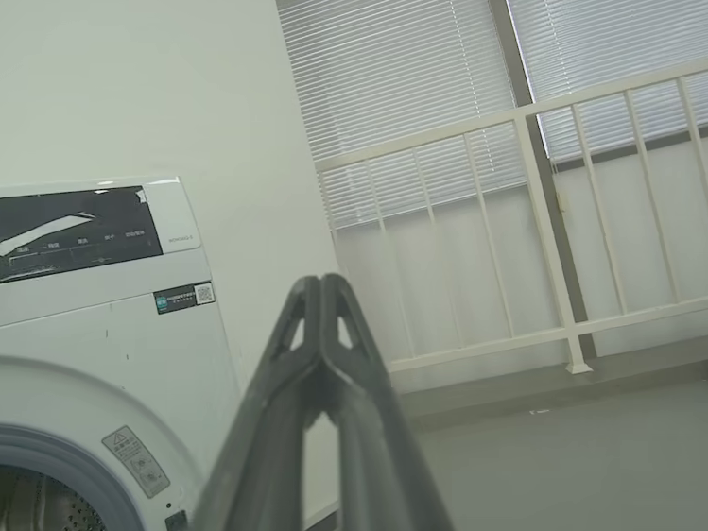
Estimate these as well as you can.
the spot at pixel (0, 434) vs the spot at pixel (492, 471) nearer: the spot at pixel (0, 434)
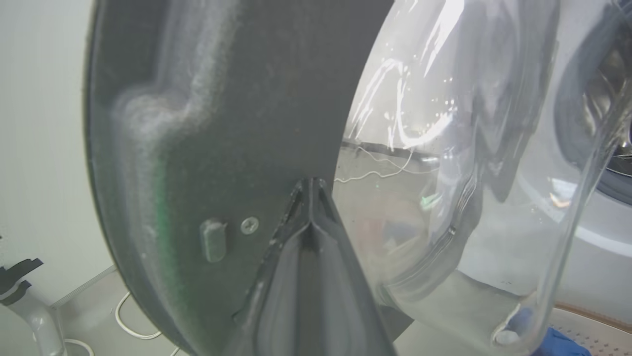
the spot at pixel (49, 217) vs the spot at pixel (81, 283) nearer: the spot at pixel (49, 217)
